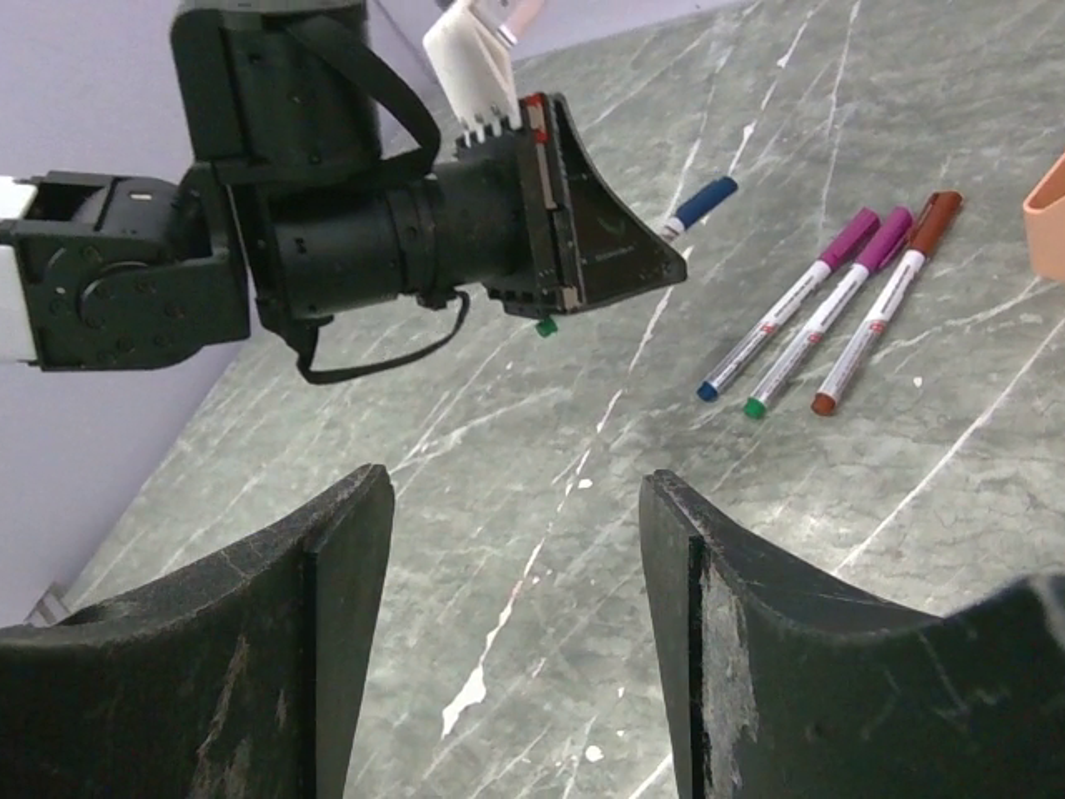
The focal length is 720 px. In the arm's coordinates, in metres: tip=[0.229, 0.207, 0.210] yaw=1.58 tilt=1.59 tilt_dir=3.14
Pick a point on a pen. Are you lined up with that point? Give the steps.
Pen: pixel (944, 203)
Spot straight below the gripper: (805, 739)
Error right in the picture ≈ 0.134 m
Error up in the picture ≈ 0.235 m
Picture right, in the arm's axes = (cos(yaw), sin(yaw)) = (cos(1.58), sin(1.58)) = (-0.009, 1.000)
Picture up, in the arm's axes = (-sin(yaw), cos(yaw)) = (-1.000, -0.009)
Move = error right × picture right + error up × picture up = 0.134 × (-0.009, 1.000) + 0.235 × (-1.000, -0.009) = (-0.236, 0.132) m
Goal = tip + move = (0.229, 0.207) + (-0.236, 0.132) = (-0.007, 0.339) m
Length of the move = √((-0.236)² + 0.132²) = 0.270 m
Lined up (within 0.02 m)? 0.270 ≥ 0.02, so no
